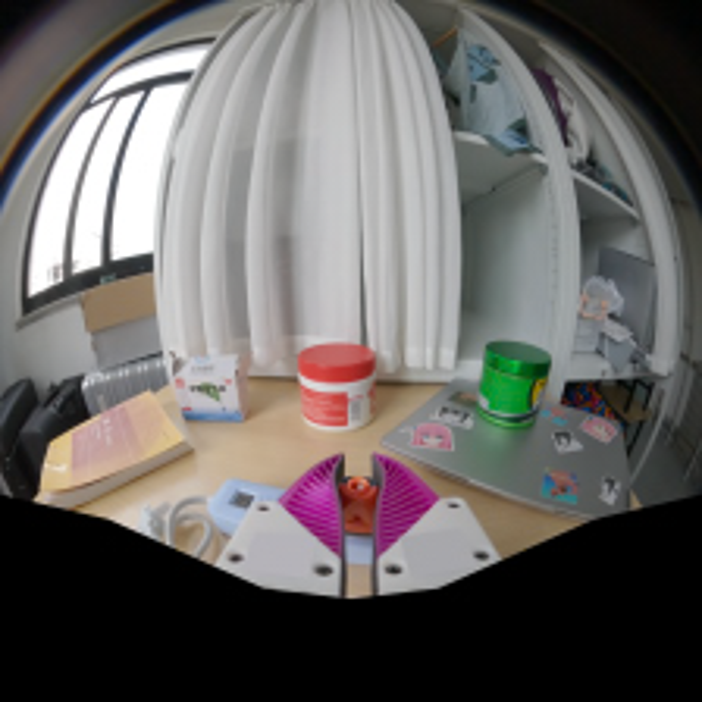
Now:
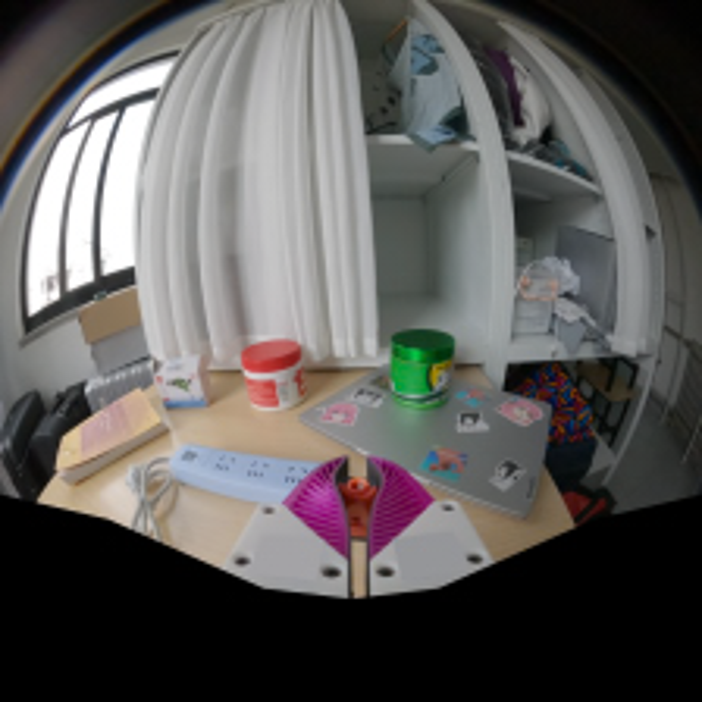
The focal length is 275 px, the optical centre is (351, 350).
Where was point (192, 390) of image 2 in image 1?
[225, 399]
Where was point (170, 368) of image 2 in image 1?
[196, 369]
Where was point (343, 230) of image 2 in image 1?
[430, 221]
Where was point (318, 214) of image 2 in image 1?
[400, 200]
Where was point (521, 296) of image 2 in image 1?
[581, 313]
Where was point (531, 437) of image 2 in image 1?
[614, 453]
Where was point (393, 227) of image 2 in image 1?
hidden
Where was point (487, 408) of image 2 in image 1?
[573, 427]
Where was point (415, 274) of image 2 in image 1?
hidden
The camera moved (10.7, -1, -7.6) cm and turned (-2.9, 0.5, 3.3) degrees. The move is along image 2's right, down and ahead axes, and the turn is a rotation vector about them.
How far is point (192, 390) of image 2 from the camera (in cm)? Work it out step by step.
Match in image 1: (225, 399)
Lens distortion: too large to triangulate
Depth ≈ 41.8 cm
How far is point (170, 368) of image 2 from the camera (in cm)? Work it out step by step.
Match in image 1: (196, 369)
Lens distortion: too large to triangulate
Depth ≈ 40.7 cm
